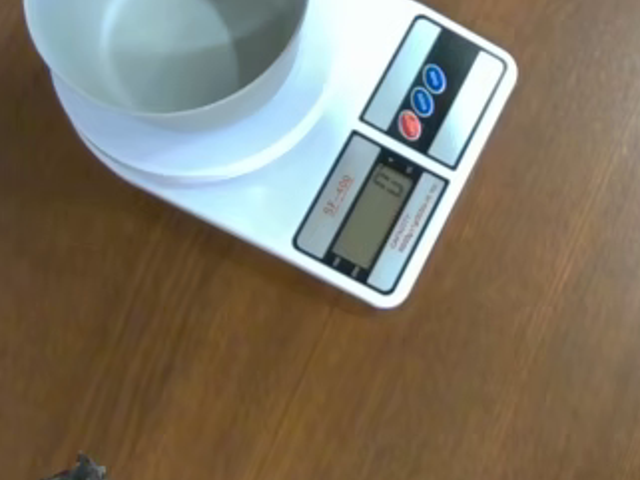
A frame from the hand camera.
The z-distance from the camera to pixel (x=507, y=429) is 0.31 m.
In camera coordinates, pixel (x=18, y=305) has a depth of 0.36 m.
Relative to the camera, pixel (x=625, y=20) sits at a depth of 0.36 m.
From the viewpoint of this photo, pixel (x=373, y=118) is 0.34 m away.
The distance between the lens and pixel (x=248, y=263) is 0.35 m.
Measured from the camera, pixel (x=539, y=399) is 0.31 m away.
